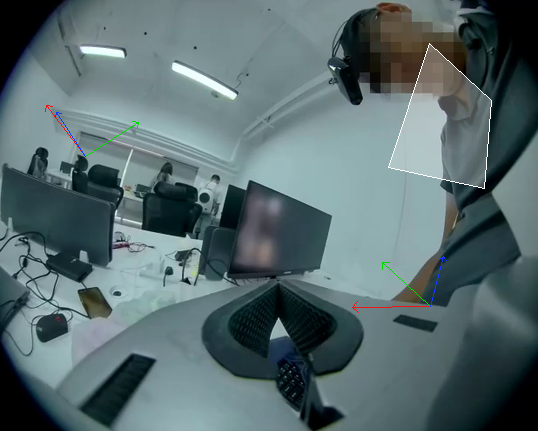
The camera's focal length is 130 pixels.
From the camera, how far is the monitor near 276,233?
2 feet
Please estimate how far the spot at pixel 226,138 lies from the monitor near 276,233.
10 feet
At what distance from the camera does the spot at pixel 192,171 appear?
10 feet
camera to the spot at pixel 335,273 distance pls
3 feet
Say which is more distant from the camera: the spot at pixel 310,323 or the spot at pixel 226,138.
the spot at pixel 226,138
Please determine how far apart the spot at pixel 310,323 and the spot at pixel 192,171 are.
12 feet
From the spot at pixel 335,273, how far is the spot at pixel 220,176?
11 feet
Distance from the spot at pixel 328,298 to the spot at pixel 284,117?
10 feet
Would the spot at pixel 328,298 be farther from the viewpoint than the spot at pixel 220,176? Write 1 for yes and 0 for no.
0
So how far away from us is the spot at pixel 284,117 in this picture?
8 feet
